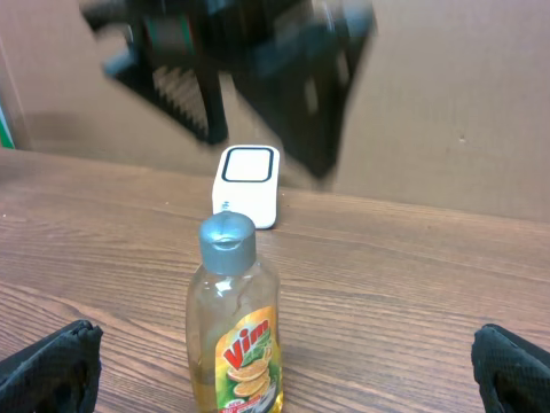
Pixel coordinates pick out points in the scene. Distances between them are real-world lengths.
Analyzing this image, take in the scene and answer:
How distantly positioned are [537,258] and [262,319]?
41.1 centimetres

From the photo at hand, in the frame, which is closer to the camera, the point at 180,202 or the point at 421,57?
the point at 421,57

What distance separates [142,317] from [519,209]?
542 millimetres

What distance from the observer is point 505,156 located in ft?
1.715

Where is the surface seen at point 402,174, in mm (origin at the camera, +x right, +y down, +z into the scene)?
(209, -51, 594)

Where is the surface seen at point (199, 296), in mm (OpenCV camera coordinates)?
(-44, 53, 222)

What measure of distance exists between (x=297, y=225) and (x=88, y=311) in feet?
0.932

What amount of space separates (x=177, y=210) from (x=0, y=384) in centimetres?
54.2

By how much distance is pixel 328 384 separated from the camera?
0.981ft

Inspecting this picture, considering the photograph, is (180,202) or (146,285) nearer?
(146,285)

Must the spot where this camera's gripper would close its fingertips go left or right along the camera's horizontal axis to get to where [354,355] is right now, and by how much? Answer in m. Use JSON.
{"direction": "right", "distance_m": 0.066}

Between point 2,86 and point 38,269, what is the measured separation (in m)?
0.732

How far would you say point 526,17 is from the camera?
449mm

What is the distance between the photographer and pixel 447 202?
0.583 meters

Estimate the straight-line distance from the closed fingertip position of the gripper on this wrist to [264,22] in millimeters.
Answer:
107

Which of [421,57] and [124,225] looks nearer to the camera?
[421,57]

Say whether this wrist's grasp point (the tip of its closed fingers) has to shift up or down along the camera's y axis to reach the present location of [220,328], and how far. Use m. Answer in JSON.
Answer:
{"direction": "down", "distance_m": 0.036}

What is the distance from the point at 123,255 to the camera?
19.03 inches

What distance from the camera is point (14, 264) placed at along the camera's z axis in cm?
46.7

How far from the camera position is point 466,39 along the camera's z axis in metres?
0.485

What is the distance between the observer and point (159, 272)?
447 millimetres

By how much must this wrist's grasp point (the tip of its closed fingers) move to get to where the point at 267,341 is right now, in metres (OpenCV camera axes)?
(-0.010, 0.050, 0.140)

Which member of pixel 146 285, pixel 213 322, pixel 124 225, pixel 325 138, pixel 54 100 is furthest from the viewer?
pixel 54 100

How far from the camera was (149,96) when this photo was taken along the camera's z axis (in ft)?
0.682

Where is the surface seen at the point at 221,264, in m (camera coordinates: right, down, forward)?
(-0.030, 0.033, 0.215)

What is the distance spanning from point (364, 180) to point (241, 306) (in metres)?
0.453

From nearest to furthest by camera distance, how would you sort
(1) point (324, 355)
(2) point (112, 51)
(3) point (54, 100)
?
1. (1) point (324, 355)
2. (2) point (112, 51)
3. (3) point (54, 100)
